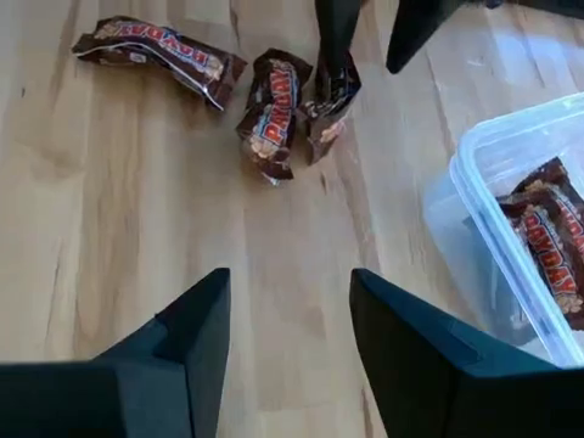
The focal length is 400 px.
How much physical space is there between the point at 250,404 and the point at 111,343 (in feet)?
0.249

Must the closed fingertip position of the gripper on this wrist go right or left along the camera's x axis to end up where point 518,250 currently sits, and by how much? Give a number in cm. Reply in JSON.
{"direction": "right", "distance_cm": 10.9}

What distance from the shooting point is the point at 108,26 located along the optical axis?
0.235 m

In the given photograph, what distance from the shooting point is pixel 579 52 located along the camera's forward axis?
0.432m

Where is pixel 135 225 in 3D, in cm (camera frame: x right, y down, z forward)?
(-8.5, 0.4, 20.9)

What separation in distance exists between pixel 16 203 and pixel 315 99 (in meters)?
0.181

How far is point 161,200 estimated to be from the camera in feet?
0.718

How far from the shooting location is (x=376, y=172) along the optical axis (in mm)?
280

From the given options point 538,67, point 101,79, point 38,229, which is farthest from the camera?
point 538,67

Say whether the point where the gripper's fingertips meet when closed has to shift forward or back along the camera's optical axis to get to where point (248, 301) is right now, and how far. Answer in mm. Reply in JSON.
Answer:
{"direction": "forward", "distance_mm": 107}

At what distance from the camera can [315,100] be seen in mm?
251

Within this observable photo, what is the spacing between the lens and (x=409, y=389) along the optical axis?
0.075 metres

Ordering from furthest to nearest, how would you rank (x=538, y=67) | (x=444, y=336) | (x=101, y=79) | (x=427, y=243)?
(x=538, y=67) → (x=427, y=243) → (x=101, y=79) → (x=444, y=336)

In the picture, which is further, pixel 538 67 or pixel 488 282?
pixel 538 67

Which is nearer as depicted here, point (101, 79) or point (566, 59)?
point (101, 79)

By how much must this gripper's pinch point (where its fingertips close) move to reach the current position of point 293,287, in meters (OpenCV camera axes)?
(-0.002, 0.021, 0.119)

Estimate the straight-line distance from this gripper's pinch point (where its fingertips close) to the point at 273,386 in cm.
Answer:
11.9

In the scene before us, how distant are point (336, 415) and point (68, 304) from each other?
0.150 meters

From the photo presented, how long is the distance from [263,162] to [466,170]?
0.368 ft

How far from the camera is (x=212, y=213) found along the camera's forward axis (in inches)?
8.93

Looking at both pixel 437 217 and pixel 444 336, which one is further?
pixel 437 217

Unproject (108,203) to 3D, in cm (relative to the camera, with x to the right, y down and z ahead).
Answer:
(-10.0, -0.8, 20.8)

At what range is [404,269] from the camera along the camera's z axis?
25.9 centimetres

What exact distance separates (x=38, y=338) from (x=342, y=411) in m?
0.158

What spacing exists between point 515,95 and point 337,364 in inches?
11.78

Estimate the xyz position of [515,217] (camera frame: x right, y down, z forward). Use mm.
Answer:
(148, -1, 272)

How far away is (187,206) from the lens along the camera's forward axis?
22.3 centimetres
